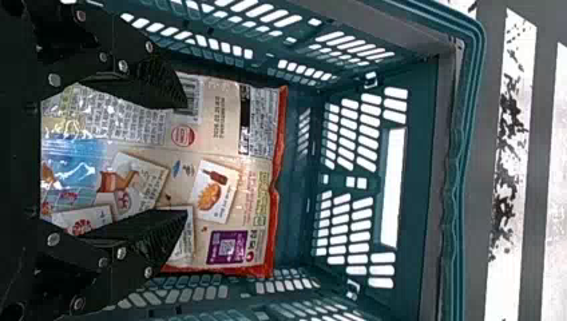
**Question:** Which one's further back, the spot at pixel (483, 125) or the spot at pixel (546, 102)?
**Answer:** That's the spot at pixel (546, 102).

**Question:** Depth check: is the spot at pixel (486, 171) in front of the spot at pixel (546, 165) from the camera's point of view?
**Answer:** yes

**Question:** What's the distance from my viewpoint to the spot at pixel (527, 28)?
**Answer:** 199 centimeters or so.

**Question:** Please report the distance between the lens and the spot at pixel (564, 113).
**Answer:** That's 227 centimeters.

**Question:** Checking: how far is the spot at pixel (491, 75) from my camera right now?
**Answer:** 180 centimeters or so.

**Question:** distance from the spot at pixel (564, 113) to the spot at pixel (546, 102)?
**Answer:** Roughly 31 centimeters in a straight line.

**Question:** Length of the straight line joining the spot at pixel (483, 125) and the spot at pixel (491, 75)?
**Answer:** 32 centimeters

